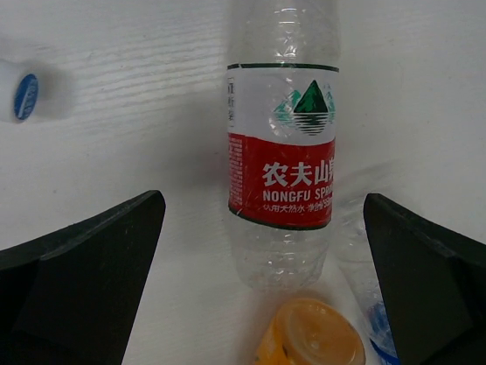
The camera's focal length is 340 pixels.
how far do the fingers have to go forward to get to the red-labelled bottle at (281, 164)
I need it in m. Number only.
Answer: 0.027
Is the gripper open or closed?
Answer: It's open.
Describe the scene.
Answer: A clear plastic bottle with a red and white Nongfu Spring label lies between two dark gripper fingers. Below it is something orange, with another clear plastic item with blue on it beside that. At the left edge is part of a whitish object with a blue end.
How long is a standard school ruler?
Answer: About 30 cm.
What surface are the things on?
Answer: They're on a plain, pale greyish surface with faint lines.
